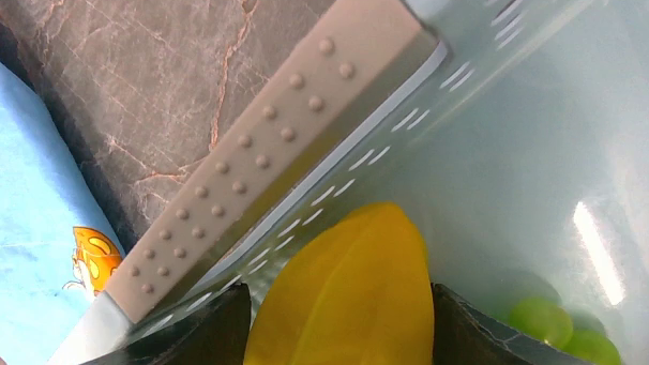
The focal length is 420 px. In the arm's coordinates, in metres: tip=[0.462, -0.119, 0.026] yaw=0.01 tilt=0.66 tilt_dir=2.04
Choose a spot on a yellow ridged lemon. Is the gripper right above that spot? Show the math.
Yellow ridged lemon: pixel (343, 327)
Spot straight below the gripper: (337, 289)
Error right in the picture: about 0.014 m
Error up in the picture: about 0.005 m, ignoring height (the point only appears below the landing spot because of the viewpoint)
Picture right, in the arm's axes = (cos(yaw), sin(yaw)) = (cos(0.01), sin(0.01)) = (1.000, 0.010)
Picture up, in the arm's axes = (-sin(yaw), cos(yaw)) = (-0.010, 1.000)
Move = error right * picture right + error up * picture up = 0.014 * (1.000, 0.010) + 0.005 * (-0.010, 1.000) = (0.014, 0.005) m
Target = tip + move = (0.462, -0.119) + (0.014, 0.005) = (0.476, -0.114) m
Length of the move = sqrt(0.014^2 + 0.005^2) = 0.015 m
Lined up (within 0.02 m)? 0.015 < 0.02, so yes
